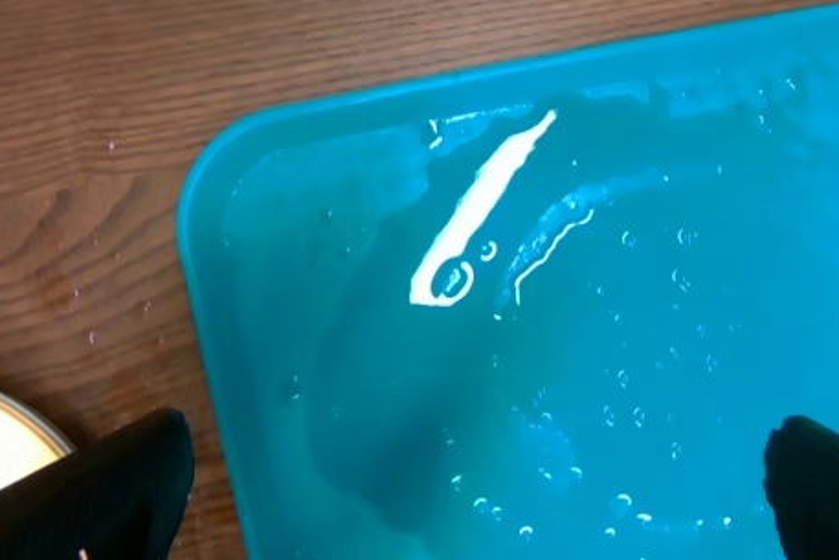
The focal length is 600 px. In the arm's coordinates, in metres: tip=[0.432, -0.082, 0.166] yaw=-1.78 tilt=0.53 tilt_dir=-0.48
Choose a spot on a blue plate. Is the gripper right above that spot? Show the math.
Blue plate: pixel (555, 263)
Spot straight below the gripper: (420, 329)
Offset right in the image ≈ 0.060 m
Offset up in the image ≈ 0.029 m
Image right, in the arm's axes = (cos(yaw), sin(yaw)) = (cos(-1.78), sin(-1.78)) = (-0.208, -0.978)
Image up, in the arm's axes = (-sin(yaw), cos(yaw)) = (0.978, -0.208)
Move = offset right × image right + offset up × image up = 0.060 × (-0.208, -0.978) + 0.029 × (0.978, -0.208) = (0.016, -0.065) m
Goal = tip + move = (0.432, -0.082) + (0.016, -0.065) = (0.448, -0.147) m
Distance to move = √(0.016² + (-0.065)²) = 0.067 m
Lined up (within 0.02 m)? 0.067 ≥ 0.02, so no
